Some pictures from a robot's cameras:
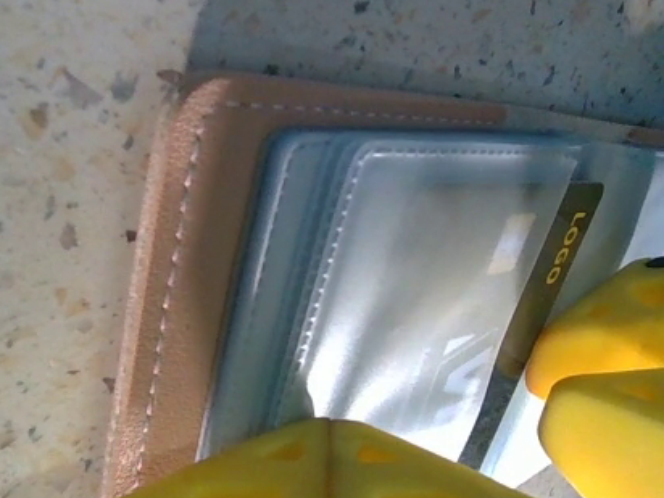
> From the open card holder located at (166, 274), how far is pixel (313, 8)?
Roughly 3.4 cm.
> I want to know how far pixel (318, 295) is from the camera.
Roughly 7.9 cm.
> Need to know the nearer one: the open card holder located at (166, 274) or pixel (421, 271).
The open card holder located at (166, 274).
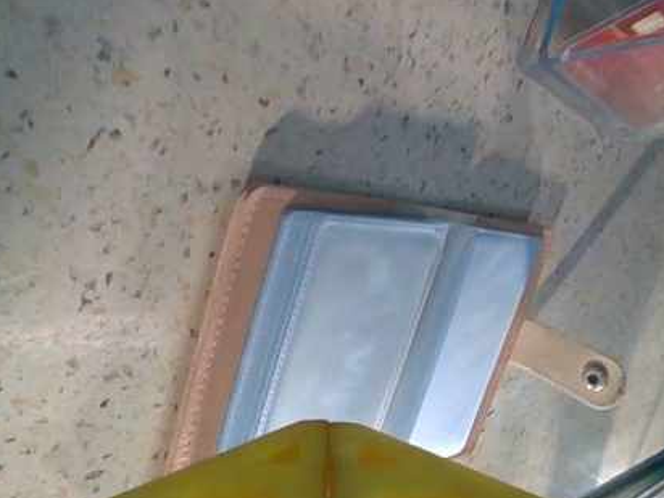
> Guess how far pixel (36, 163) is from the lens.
Roughly 11.4 cm.
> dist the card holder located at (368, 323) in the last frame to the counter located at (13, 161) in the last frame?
Roughly 10.6 cm.
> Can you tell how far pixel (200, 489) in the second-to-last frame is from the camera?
Roughly 7.0 cm.
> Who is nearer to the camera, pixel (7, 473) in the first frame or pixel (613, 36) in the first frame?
Pixel (7, 473) in the first frame.
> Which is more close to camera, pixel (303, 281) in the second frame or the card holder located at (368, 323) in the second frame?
Pixel (303, 281) in the second frame.
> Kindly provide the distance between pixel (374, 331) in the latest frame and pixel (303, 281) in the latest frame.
Roughly 3.8 cm.
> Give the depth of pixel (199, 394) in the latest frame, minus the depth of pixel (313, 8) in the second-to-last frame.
8.6 cm.
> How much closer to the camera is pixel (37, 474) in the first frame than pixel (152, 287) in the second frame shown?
6.5 cm.
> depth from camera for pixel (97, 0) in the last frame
Roughly 11.1 cm.
